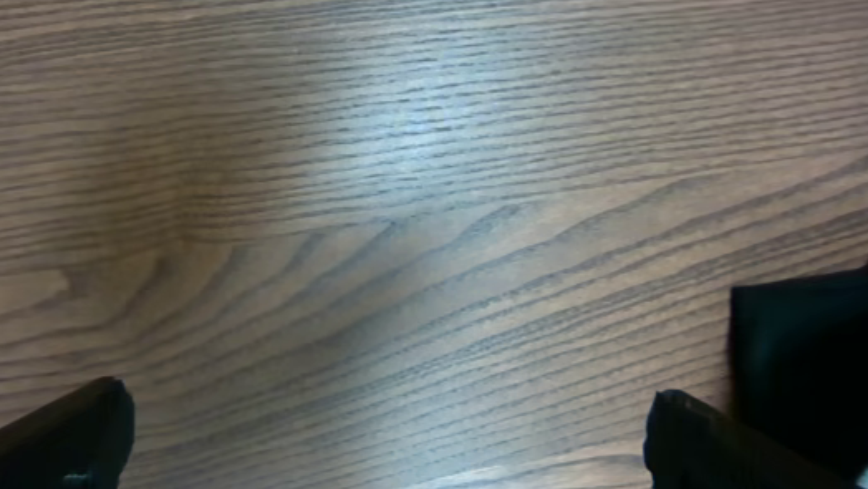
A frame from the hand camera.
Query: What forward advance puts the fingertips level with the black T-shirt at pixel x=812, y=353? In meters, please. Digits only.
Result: 0.131
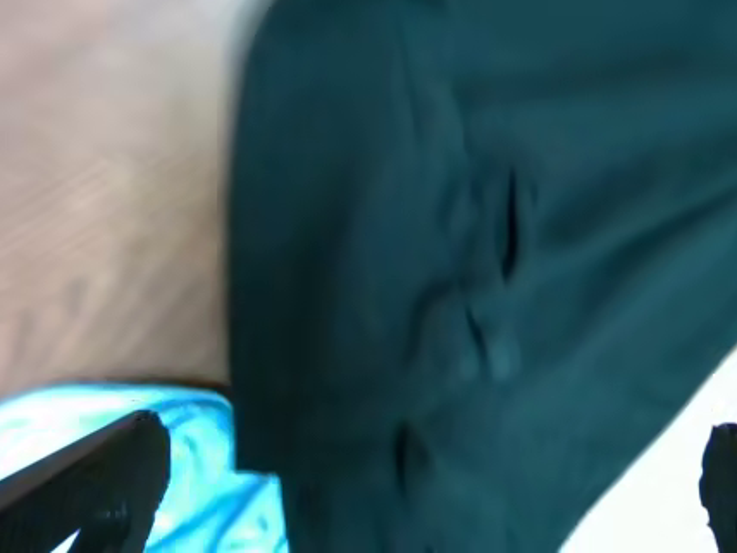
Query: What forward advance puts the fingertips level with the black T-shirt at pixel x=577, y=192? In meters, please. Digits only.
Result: 0.196
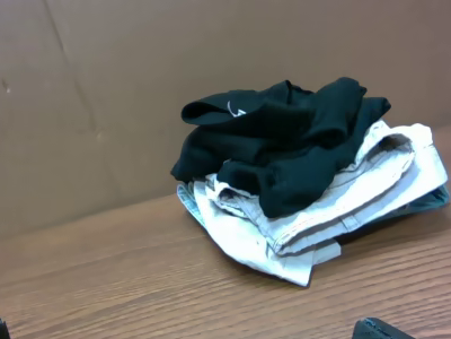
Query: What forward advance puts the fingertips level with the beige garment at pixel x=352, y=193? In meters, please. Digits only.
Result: 0.260
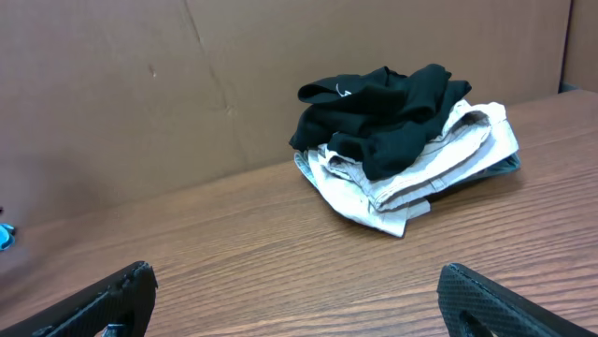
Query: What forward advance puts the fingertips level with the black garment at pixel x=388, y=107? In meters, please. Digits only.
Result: 0.312
